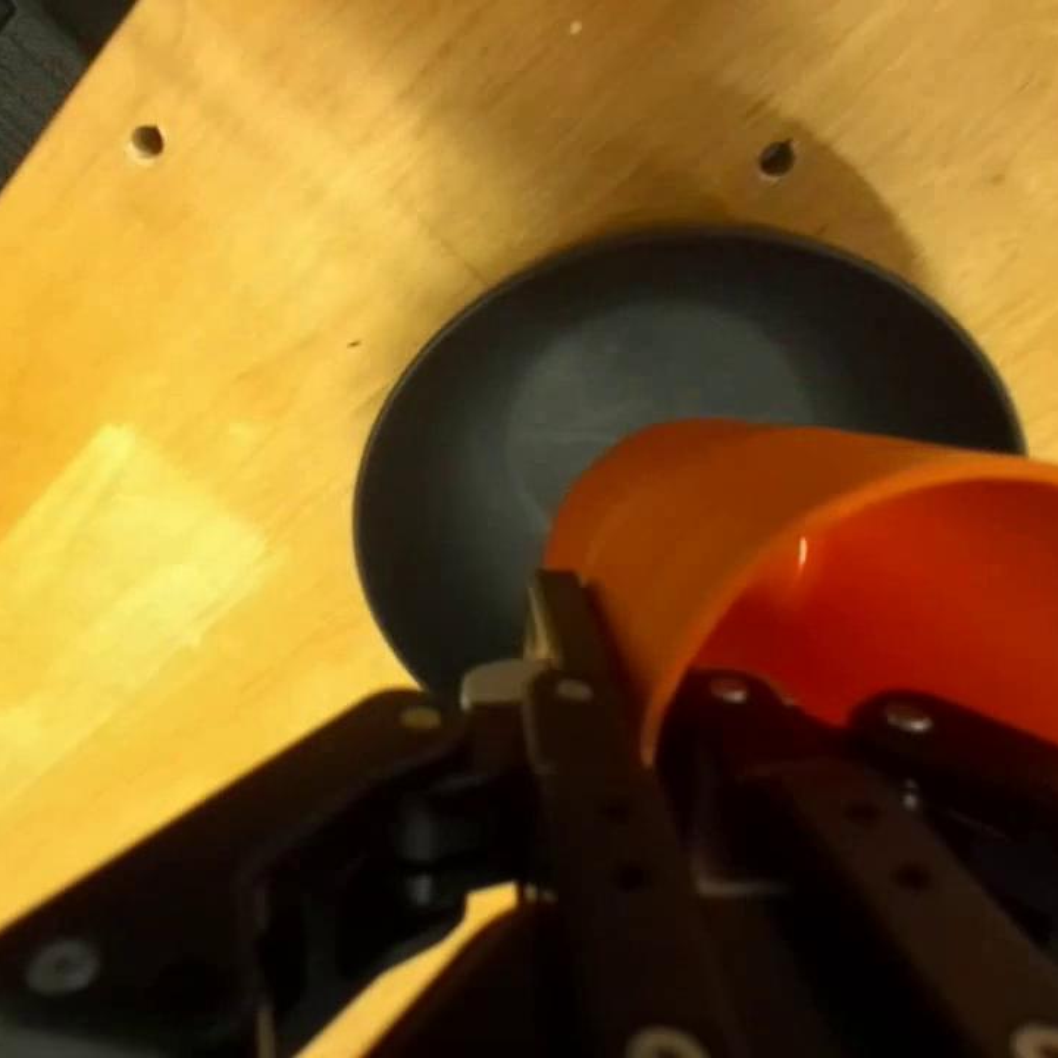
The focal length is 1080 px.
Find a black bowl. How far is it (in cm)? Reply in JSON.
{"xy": [710, 321], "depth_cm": 31.4}
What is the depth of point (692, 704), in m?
0.127
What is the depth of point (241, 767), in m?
0.449
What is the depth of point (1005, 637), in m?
0.178
